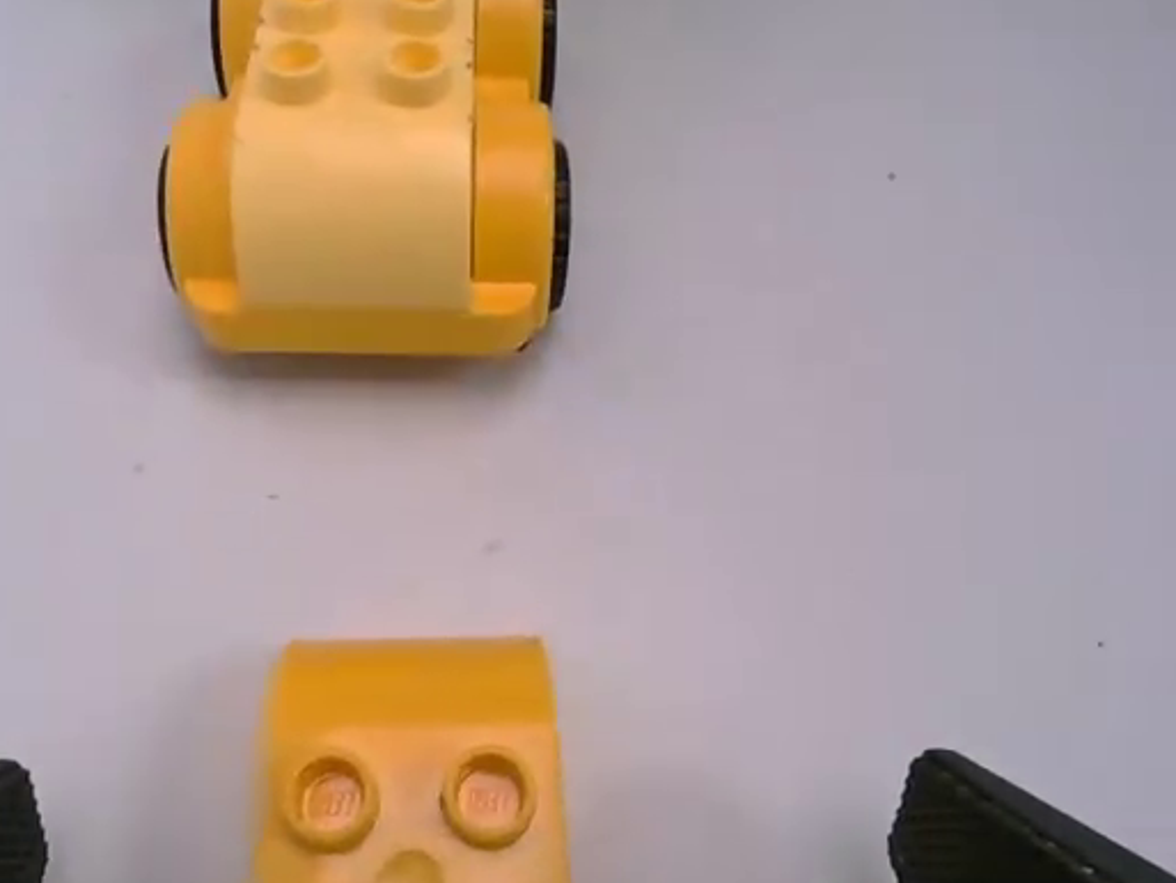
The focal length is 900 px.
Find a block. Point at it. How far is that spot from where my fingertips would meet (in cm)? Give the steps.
Where the fingertips would meet: pixel (471, 808), depth ≈ 9.5 cm
Block: pixel (413, 865), depth ≈ 8.7 cm
Forward = object depth - fingertip depth = 8.7 - 9.5 = -0.8 cm
Right of the fingertips ≈ -0.6 cm
Down from the fingertips ≈ 0.3 cm
Distance = sqrt(forward^2 + right^2 + down^2) = sqrt((-0.8)^2 + (-0.6)^2 + 0.3^2) = 1.0 cm
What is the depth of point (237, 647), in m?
0.122
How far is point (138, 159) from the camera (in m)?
0.173
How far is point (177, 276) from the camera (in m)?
0.129
